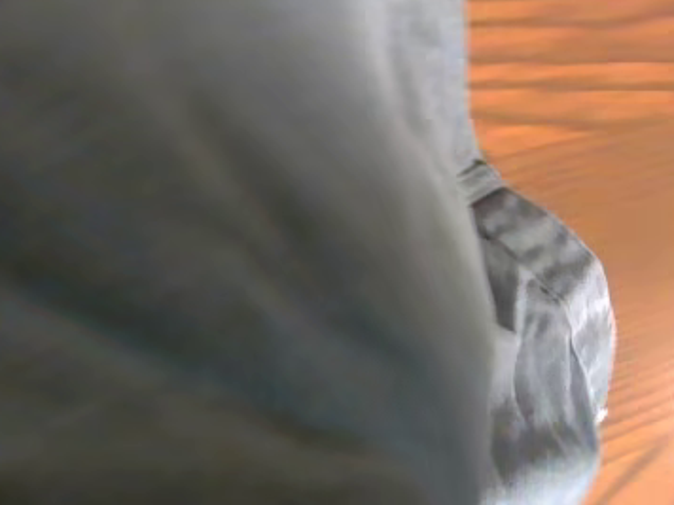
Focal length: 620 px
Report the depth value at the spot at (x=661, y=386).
0.337 metres.
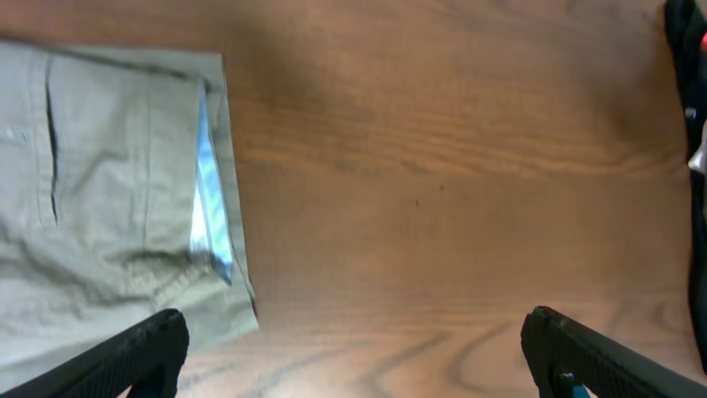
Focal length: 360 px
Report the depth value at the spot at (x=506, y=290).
0.424 metres.
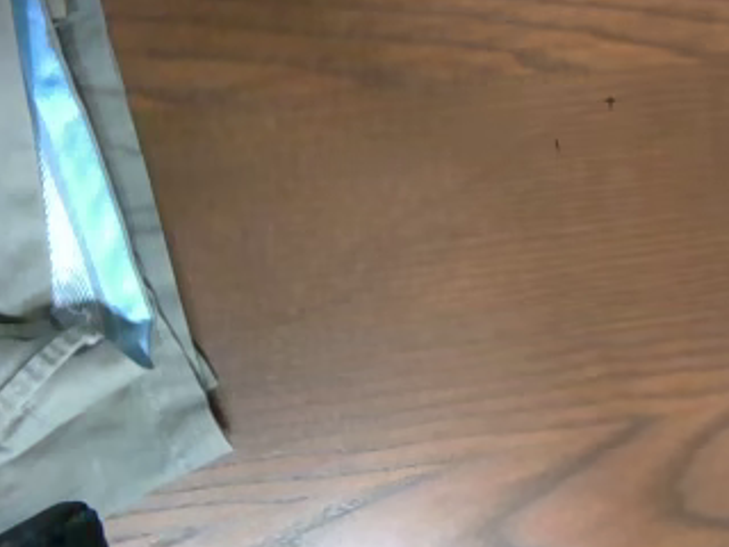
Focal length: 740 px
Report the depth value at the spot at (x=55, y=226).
0.303 metres.
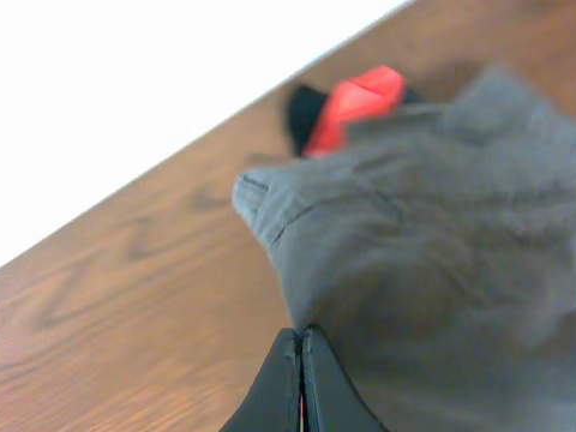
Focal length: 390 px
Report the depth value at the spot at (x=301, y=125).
0.384 metres.
